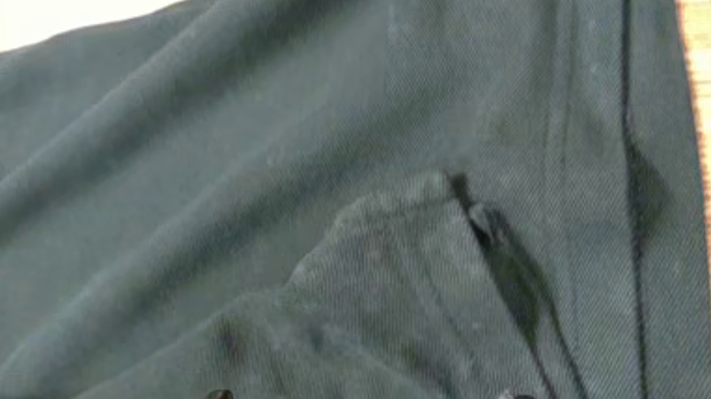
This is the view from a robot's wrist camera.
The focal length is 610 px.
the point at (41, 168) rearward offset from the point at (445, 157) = 0.09 meters
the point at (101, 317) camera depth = 0.23 meters
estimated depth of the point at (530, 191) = 0.16 meters
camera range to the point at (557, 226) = 0.16 meters
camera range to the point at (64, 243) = 0.26 meters
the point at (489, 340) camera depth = 0.16 meters
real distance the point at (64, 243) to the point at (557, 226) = 0.20 meters
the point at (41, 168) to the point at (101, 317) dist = 0.08 meters
